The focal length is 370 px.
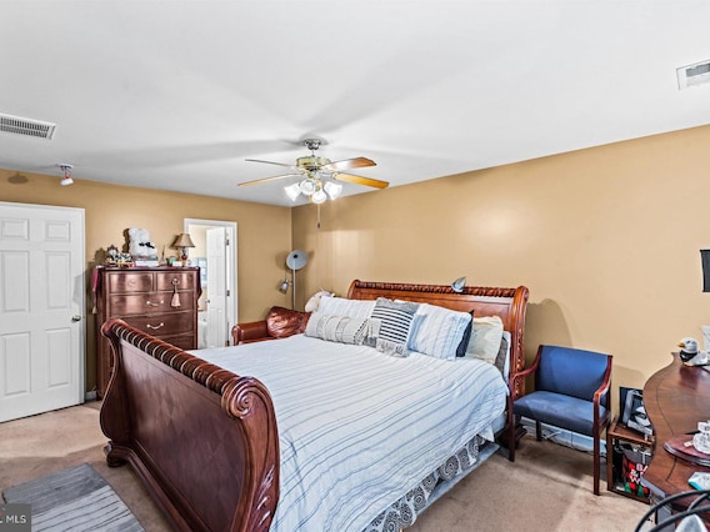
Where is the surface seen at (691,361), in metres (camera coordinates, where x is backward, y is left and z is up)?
(-2.34, -2.06, -0.58)

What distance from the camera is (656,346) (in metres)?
2.86

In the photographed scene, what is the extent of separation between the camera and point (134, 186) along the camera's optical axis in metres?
4.50

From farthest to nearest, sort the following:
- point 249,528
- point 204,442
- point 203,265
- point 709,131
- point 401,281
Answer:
1. point 203,265
2. point 401,281
3. point 709,131
4. point 204,442
5. point 249,528

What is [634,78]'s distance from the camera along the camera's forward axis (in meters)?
2.02

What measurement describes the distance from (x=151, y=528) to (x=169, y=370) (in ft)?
3.29

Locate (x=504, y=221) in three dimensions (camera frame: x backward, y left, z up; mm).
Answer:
(-3681, -1452, 433)

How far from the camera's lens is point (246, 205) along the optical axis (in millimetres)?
5584

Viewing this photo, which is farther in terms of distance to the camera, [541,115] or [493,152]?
[493,152]

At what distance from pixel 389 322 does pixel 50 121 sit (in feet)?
9.69

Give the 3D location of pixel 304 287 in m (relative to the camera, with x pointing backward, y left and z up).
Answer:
(-5.93, 0.81, -0.35)

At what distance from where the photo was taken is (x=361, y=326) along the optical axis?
358 cm

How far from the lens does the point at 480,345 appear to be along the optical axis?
127 inches

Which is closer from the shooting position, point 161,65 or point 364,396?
point 161,65

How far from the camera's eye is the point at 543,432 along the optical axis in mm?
3380

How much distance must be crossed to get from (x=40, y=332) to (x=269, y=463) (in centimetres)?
381

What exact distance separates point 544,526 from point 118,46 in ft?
11.2

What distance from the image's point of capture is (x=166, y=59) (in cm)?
179

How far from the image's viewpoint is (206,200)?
5174 millimetres

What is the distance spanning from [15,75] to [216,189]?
2.82 metres

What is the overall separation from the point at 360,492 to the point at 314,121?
7.35 ft

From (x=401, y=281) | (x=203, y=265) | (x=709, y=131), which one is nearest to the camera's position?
(x=709, y=131)

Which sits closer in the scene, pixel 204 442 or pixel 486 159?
pixel 204 442
